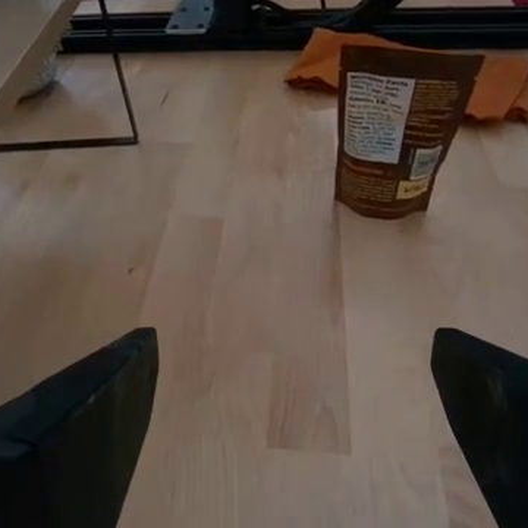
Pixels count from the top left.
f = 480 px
(1) how wide would u say the brown pouch @ (405,125) is
Options: 2.8 cm | 7.5 cm | 4.5 cm
Solution: 7.5 cm
